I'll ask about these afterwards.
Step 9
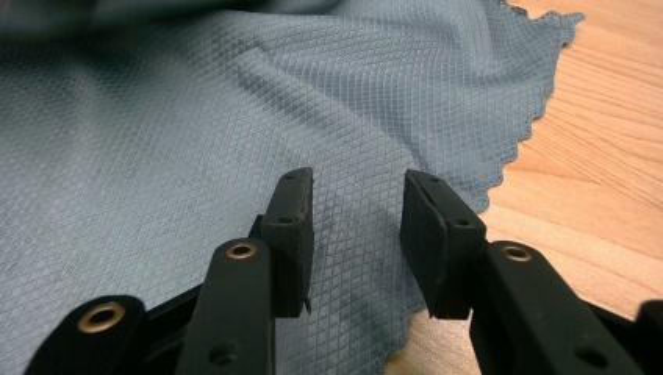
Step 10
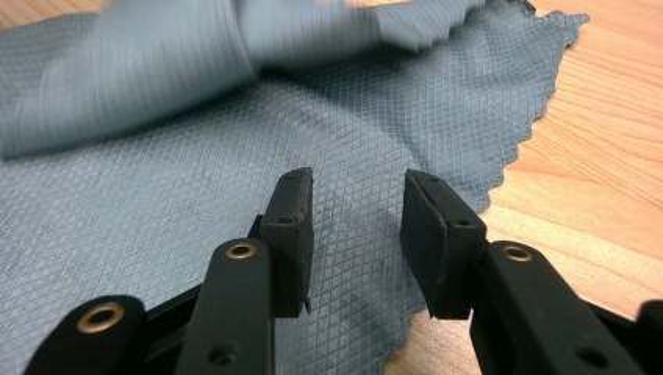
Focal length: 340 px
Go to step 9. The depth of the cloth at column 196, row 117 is 12.1 centimeters.
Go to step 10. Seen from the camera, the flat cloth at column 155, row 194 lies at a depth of 11.4 centimeters.
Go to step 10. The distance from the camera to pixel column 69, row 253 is 10.4 centimeters.
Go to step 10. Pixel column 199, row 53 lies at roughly 10.4 centimeters from the camera.
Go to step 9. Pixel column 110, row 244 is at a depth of 10.3 centimeters.
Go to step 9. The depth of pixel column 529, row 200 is 11.8 centimeters.
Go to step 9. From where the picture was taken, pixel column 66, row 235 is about 10.7 centimeters away.
